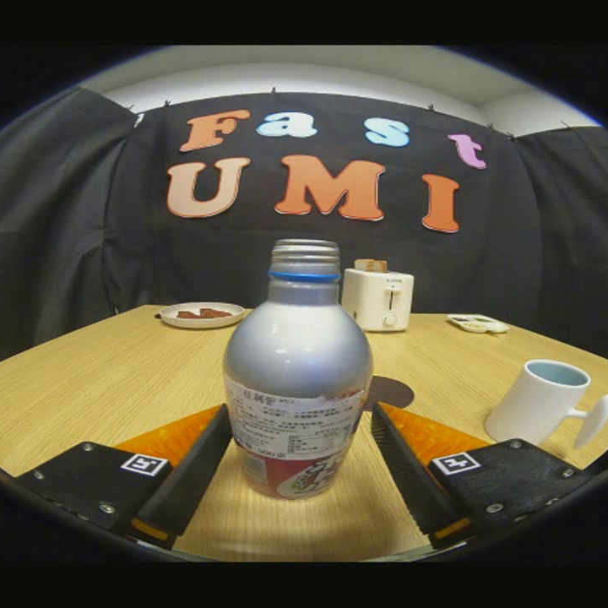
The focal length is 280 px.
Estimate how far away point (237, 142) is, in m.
0.652
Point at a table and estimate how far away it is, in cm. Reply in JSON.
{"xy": [101, 381], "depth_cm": 25.3}
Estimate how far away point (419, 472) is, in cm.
7.4
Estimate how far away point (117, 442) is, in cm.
16.1
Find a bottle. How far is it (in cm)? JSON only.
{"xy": [297, 381], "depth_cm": 9.6}
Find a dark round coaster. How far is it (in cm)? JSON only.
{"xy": [390, 391], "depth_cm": 28.0}
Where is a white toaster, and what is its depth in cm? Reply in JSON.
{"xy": [378, 297], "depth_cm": 52.7}
